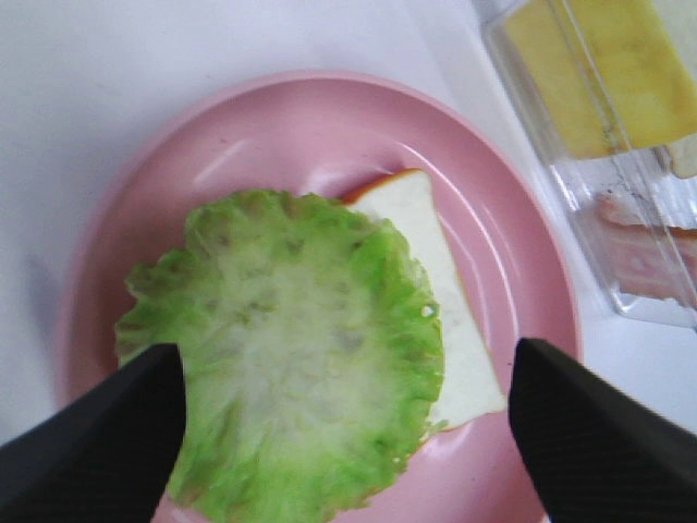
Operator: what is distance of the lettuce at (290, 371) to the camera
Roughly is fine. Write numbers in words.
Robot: Eighteen centimetres
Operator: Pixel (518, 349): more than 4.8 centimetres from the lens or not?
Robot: Yes
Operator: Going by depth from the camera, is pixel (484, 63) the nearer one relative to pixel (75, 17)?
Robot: No
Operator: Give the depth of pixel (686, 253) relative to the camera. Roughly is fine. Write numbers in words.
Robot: Twenty-five centimetres
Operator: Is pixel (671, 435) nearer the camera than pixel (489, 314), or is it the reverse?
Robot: Pixel (671, 435)
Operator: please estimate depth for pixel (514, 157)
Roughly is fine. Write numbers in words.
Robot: Twenty-eight centimetres
